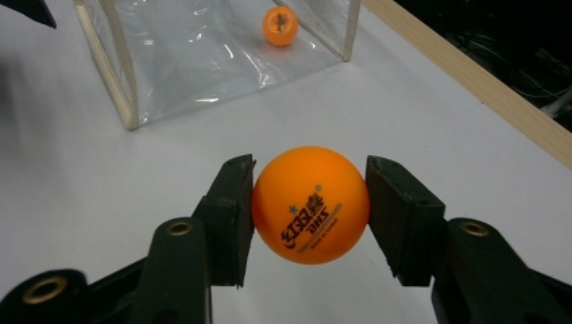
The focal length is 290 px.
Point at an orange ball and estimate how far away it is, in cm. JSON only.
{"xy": [310, 196], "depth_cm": 8.2}
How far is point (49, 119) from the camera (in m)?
0.25
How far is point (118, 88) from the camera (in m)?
0.27
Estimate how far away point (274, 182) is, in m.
0.09
